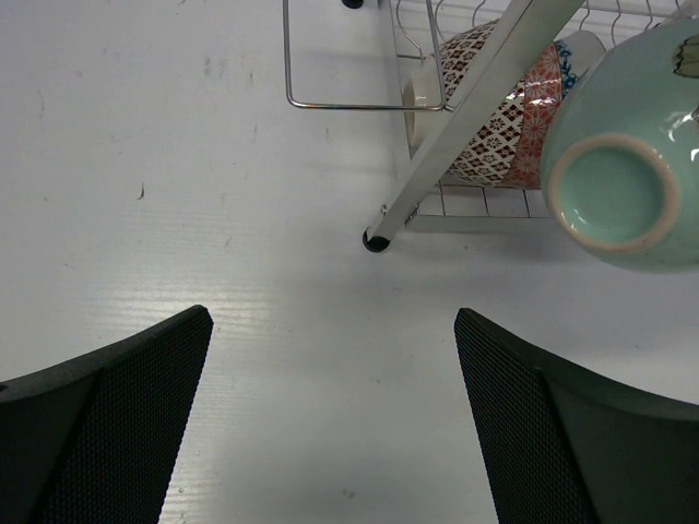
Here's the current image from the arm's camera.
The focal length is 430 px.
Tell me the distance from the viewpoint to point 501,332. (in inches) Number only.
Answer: 4.6
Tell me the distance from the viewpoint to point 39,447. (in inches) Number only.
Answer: 2.7
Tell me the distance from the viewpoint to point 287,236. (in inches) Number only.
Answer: 13.9
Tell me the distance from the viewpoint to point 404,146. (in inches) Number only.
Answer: 15.6
